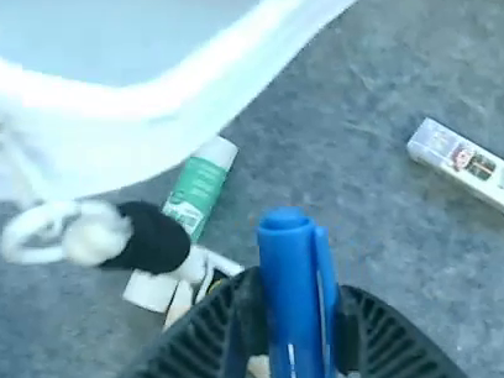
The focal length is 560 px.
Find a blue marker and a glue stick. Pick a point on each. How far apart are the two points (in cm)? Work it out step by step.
Blue marker: at (298, 276), depth ≈ 11.9 cm
Glue stick: at (193, 195), depth ≈ 24.0 cm
Gap across the image ≈ 5.5 cm
Depth gap = 24.0 − 11.9 = 12.1 cm
Straight-line distance = √(gap across the image² + depth gap²) = √(5.5² + 12.1²) = 13.3 cm
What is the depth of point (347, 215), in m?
0.24
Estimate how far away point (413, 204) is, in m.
0.24
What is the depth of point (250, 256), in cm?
24.6
